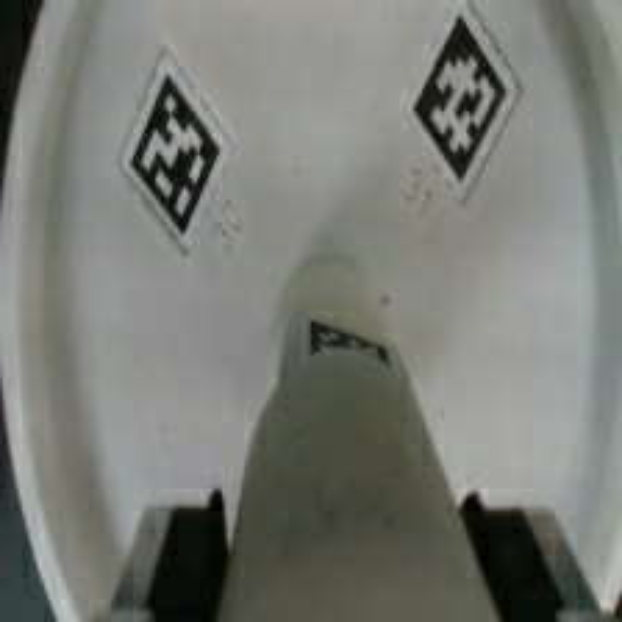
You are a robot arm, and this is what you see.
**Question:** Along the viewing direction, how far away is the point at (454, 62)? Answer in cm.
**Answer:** 13.5 centimetres

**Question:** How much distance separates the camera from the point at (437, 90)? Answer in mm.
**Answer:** 136 millimetres

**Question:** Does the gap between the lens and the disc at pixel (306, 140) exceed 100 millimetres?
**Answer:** Yes

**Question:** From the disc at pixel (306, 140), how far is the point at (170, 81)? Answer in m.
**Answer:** 0.044 metres

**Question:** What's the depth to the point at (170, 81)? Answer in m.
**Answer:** 0.139 metres

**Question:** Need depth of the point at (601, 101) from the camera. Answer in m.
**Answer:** 0.132 metres

